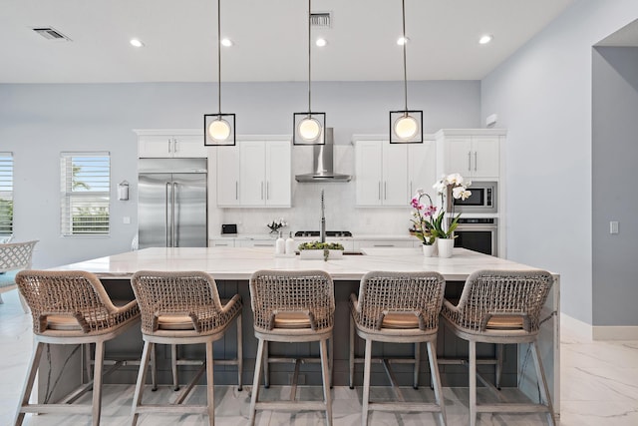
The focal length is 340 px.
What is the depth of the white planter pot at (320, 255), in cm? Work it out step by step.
Endpoints: (299, 254), (343, 254)
Actual size ≈ 31.3 cm
Size in pixels = 343 - 299 = 44 px
Distance from the camera = focal length · actual size / size in pixels = 340 · 31.3 / 44 = 241.9 cm
